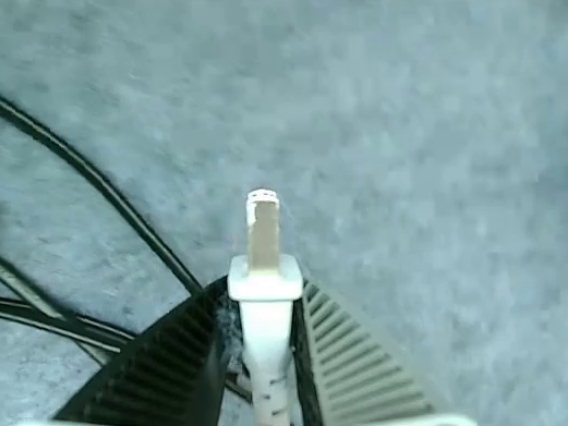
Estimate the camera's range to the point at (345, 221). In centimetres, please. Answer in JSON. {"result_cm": 14.2}
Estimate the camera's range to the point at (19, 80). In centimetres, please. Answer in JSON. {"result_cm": 13.3}
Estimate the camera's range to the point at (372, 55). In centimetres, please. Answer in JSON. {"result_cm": 12.7}
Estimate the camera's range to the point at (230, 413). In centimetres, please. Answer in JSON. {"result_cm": 17.0}
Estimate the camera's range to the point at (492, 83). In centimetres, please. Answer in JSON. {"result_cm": 12.8}
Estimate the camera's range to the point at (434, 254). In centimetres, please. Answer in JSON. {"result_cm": 14.4}
